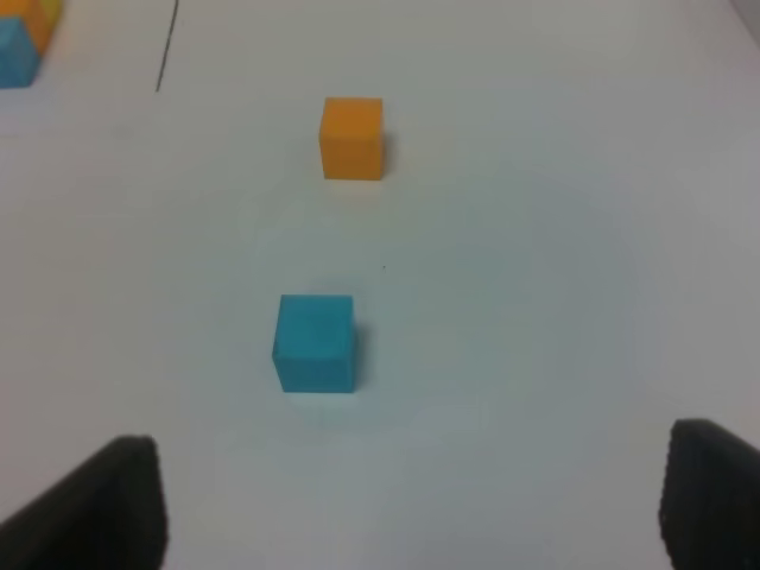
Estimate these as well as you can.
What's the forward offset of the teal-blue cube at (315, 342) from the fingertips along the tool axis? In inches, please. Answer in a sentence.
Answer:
The forward distance from the fingertips along the approach axis to the teal-blue cube at (315, 342) is 9.3in.
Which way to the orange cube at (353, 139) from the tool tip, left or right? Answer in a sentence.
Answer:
The lateral correction needed for the orange cube at (353, 139) is to the left.
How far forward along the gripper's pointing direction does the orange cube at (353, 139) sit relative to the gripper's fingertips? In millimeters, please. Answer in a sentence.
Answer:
Counting only the direction the gripper points, the orange cube at (353, 139) is ahead of the jaw tips by 376mm.
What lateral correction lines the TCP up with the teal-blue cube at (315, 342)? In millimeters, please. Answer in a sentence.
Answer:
Centering the tool tip on the teal-blue cube at (315, 342) calls for a sideways translation of 30mm to the left.
